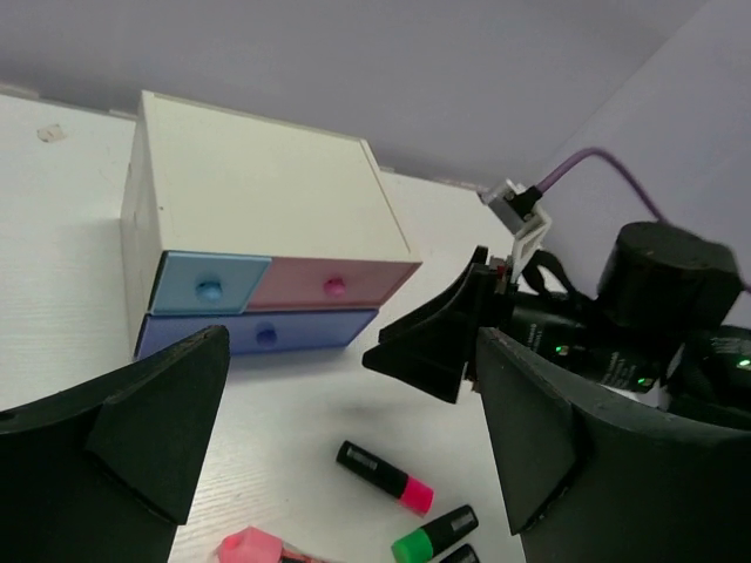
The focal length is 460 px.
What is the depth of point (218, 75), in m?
0.610
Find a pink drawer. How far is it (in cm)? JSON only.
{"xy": [298, 284], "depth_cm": 39.5}
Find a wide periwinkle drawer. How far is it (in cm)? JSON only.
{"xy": [256, 333], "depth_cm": 43.8}
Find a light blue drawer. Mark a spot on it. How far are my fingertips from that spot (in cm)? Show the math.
Where the fingertips would meet: at (350, 337), depth ≈ 14.9 cm
Light blue drawer: at (196, 284), depth ≈ 34.2 cm
Ahead = object depth - fingertip depth = 34.2 - 14.9 = 19.3 cm
Right of the fingertips ≈ -12.1 cm
Down from the fingertips ≈ -1.8 cm
Distance = √(ahead² + right² + down²) = √(19.3² + (-12.1)² + (-1.8)²) = 22.9 cm
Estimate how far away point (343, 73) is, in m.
0.663
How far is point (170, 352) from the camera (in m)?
0.115
